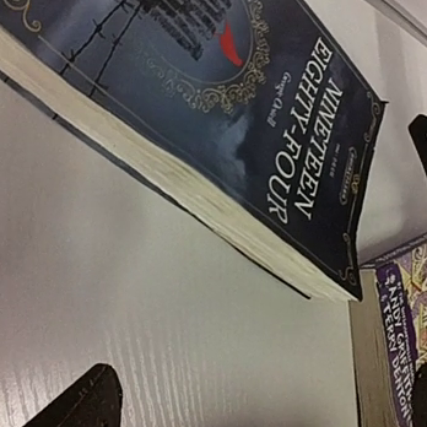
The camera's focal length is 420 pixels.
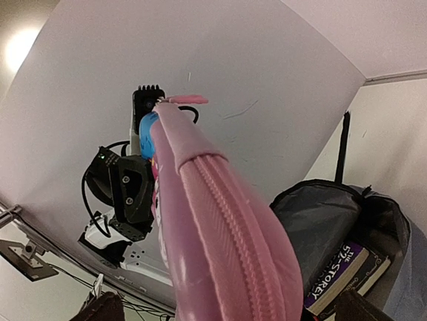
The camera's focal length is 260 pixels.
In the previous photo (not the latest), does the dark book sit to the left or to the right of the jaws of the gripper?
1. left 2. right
1. left
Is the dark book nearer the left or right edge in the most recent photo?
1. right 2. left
1. right
